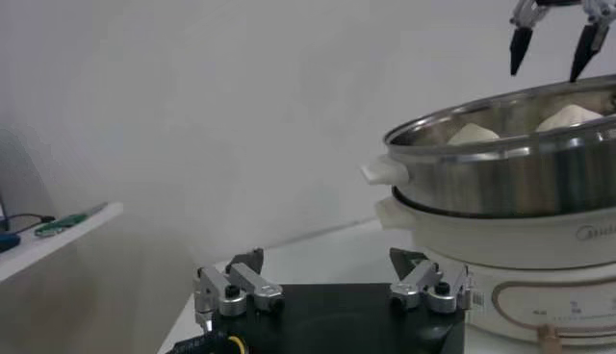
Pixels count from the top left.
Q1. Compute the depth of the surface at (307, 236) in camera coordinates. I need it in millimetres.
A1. 734 millimetres

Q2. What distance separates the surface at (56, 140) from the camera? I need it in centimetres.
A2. 68.7 centimetres

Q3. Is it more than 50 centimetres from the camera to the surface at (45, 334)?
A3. yes

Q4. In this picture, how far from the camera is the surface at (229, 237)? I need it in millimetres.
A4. 736 millimetres

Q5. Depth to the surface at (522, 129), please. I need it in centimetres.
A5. 47.2 centimetres

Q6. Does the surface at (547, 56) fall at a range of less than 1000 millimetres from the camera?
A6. yes

